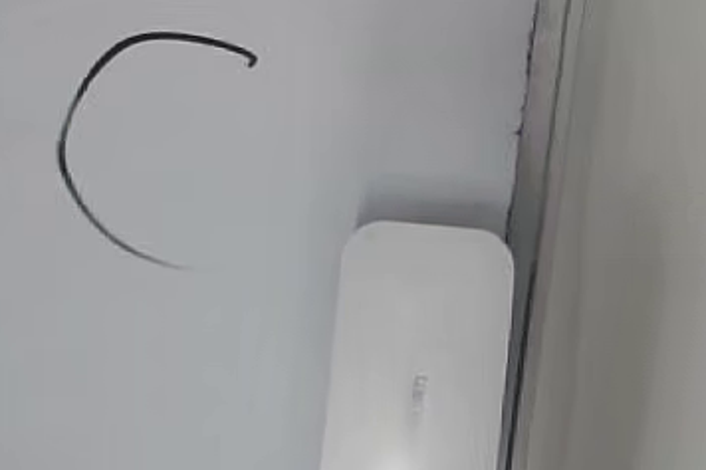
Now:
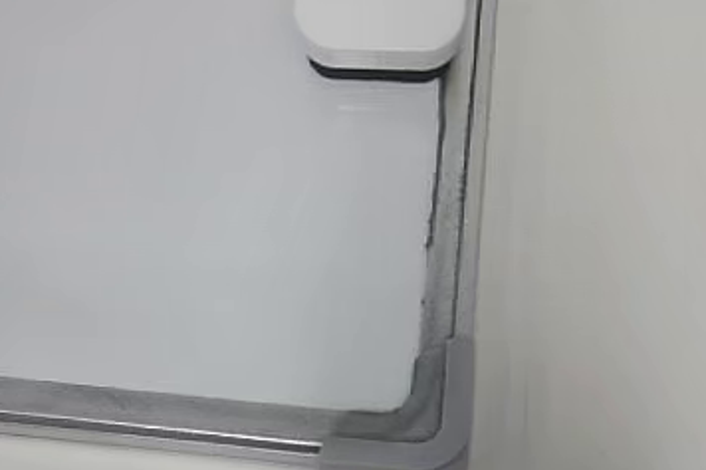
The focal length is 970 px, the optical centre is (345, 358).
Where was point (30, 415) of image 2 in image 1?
out of view
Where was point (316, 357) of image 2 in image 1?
out of view
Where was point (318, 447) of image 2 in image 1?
out of view
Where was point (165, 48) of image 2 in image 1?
out of view
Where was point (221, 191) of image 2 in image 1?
out of view
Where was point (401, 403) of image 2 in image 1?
out of view
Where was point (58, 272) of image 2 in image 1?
out of view
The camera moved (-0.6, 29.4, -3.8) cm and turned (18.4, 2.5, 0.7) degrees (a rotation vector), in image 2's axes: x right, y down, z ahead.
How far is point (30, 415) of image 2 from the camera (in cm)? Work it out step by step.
Match in image 1: out of view, so can't triangulate
Estimated depth ≈ 31.4 cm
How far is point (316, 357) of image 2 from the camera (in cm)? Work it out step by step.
Match in image 1: out of view, so can't triangulate
Estimated depth ≈ 31.7 cm
